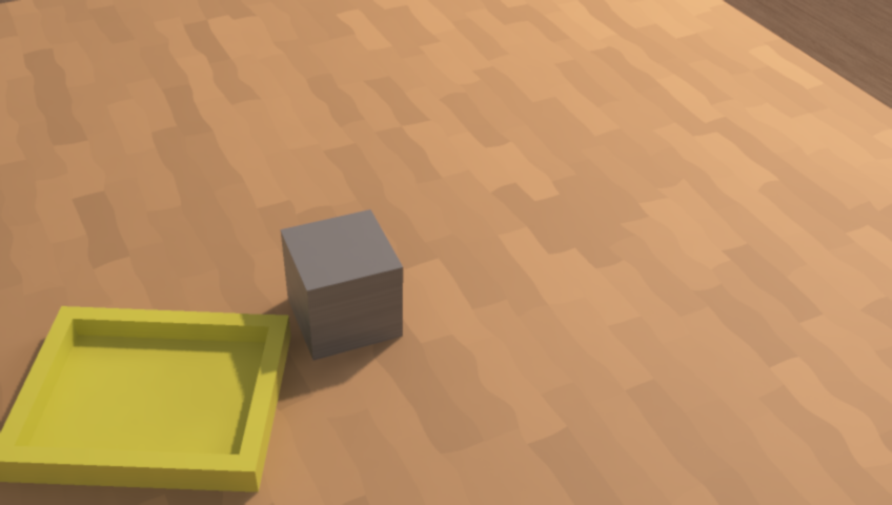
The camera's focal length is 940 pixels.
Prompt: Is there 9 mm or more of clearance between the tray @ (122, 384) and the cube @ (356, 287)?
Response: no

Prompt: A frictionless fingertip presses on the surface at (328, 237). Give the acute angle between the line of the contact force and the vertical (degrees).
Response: 0 deg

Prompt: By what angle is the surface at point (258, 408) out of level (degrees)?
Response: 0 deg

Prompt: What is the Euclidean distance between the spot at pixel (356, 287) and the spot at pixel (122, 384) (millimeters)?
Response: 114 mm

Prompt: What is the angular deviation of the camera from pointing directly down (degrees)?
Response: 49 deg

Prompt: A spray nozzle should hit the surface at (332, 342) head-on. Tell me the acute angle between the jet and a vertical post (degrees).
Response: 90 deg

